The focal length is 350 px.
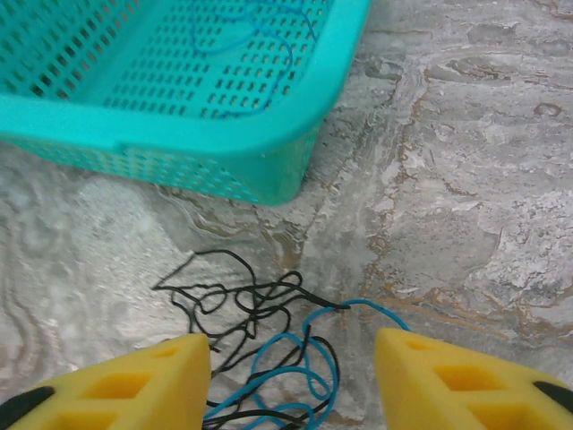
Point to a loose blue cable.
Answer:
(255, 31)

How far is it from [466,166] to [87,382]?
20.4 centimetres

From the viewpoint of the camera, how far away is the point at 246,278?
0.628 ft

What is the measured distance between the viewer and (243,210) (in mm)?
213

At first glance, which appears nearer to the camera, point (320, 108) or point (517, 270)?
point (320, 108)

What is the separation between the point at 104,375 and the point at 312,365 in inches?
4.47

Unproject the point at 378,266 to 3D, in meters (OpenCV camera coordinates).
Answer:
(0.047, 0.027, 0.182)

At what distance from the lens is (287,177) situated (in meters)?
0.172

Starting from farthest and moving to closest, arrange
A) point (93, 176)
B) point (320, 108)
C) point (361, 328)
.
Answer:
point (93, 176)
point (361, 328)
point (320, 108)

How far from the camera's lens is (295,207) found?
0.207m

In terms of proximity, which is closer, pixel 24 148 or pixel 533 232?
pixel 533 232

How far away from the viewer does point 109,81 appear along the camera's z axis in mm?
289

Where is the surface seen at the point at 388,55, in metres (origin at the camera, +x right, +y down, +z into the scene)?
(0.073, -0.117, 0.254)

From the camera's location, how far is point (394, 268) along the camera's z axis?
7.09 inches

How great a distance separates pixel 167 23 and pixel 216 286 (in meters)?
0.257

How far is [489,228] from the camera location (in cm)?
18.1

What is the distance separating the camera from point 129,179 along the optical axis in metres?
0.240

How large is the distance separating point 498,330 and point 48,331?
23.5 cm
